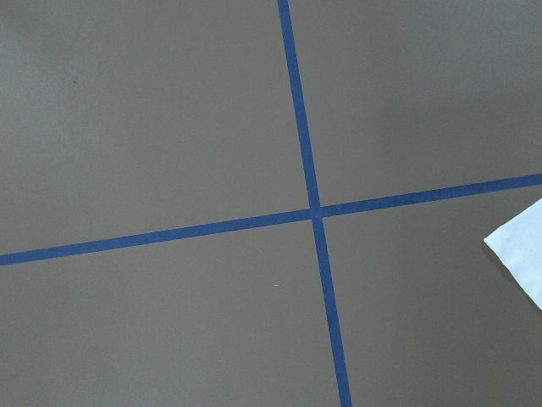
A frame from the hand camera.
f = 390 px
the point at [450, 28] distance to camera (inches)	14.5
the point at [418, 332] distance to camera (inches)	13.8
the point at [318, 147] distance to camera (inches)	14.4
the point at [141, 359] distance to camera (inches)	14.2
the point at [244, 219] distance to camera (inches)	14.3
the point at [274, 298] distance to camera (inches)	14.1
